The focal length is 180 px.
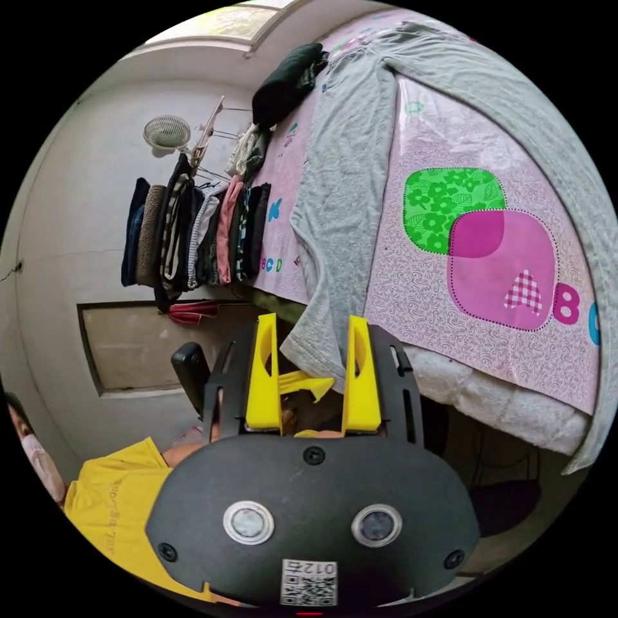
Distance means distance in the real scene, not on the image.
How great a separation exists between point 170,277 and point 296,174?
0.48 m

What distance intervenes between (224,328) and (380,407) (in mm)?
1660

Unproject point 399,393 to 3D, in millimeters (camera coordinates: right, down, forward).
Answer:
(38, 33, 68)

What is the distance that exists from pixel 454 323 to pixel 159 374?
6.291 feet

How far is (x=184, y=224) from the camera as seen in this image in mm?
419

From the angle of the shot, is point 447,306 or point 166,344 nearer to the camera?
point 447,306

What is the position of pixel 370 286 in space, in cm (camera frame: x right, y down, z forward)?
(8.4, -4.1, 24.8)

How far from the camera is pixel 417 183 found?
0.18 meters

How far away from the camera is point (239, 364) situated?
79mm

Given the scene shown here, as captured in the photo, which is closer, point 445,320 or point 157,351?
point 445,320

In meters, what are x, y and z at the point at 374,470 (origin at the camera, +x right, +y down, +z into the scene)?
(0.018, 0.045, 0.039)

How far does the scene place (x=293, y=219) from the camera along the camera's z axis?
41.5 centimetres

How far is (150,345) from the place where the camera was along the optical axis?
1.15 m

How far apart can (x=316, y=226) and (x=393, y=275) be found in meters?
0.22

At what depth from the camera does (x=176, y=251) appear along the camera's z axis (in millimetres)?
437

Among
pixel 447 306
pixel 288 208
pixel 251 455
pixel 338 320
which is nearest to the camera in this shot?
pixel 251 455

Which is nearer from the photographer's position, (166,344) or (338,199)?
(338,199)

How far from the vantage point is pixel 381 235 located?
0.23 metres

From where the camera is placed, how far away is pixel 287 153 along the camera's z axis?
19.36 inches

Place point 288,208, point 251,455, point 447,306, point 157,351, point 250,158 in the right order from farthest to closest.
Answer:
point 157,351
point 250,158
point 288,208
point 447,306
point 251,455

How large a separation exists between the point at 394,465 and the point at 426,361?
0.627ft

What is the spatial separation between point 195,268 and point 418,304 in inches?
22.65

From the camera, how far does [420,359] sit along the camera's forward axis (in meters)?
0.20
